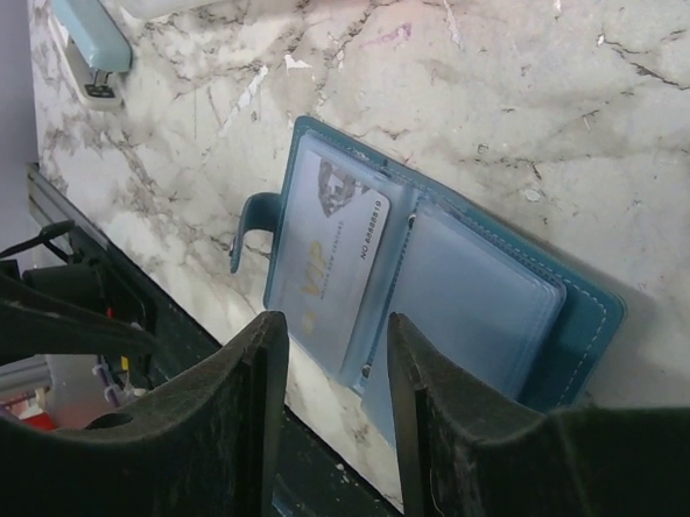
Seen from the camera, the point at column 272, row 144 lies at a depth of 252 mm.
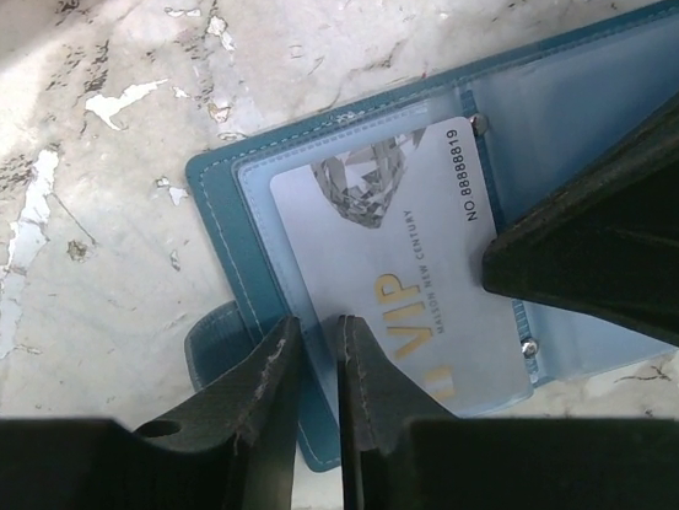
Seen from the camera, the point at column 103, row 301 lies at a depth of 148 mm.
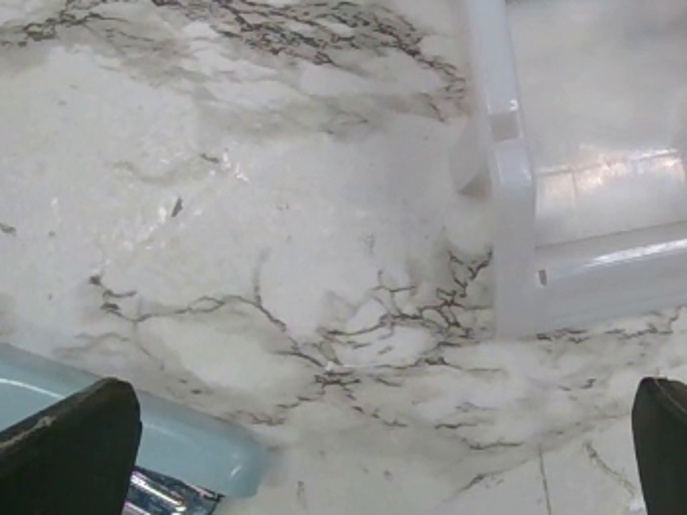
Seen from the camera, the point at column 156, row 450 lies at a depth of 260 mm.
